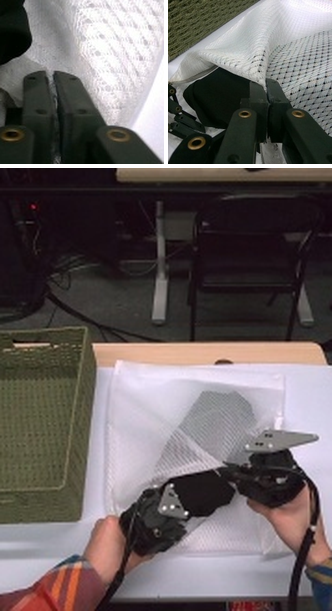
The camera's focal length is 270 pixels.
Q1. How far away from the viewer does the surface at [46, 134] sit? I need it in cm.
A1. 7.7 centimetres

Q2. Checking: how far is the surface at [132, 153] from my camera right now? I need it in cm.
A2. 6.5 centimetres

Q3. distance from the surface at [99, 4] to the surface at [92, 40]? I need it in cm.
A3. 1.6 centimetres

